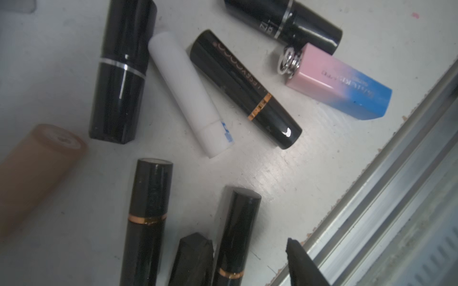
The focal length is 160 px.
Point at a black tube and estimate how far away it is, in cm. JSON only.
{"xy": [153, 173], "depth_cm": 9.0}
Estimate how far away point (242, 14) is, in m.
0.101
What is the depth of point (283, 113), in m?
0.100
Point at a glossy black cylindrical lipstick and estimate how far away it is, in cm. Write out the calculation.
Pixel: (212, 57)
Endpoints: (234, 101), (256, 79)
Size in pixels = √((256 − 234)² + (101 − 79)²) = 31 px
Actual size ≈ 1.8 cm
Distance from the camera = focal length × actual size ÷ size in pixels = 160 × 1.8 ÷ 31 = 9.3 cm
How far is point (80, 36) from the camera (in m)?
0.096
